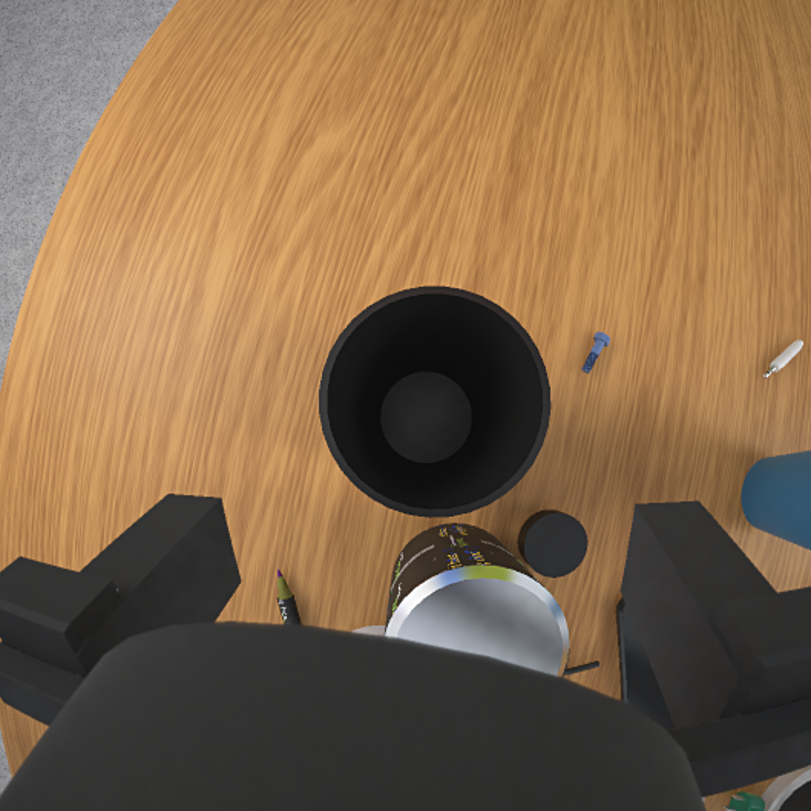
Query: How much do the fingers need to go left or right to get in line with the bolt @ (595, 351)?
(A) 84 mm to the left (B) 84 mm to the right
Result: B
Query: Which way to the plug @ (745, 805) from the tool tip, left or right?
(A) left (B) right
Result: B
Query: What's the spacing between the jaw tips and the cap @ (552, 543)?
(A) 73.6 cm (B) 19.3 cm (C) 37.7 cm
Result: B
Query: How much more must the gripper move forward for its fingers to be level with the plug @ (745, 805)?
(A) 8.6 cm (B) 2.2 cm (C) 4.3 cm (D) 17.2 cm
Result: A
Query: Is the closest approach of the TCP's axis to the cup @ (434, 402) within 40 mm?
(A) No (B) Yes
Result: B
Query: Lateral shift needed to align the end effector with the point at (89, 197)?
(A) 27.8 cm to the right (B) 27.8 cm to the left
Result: B
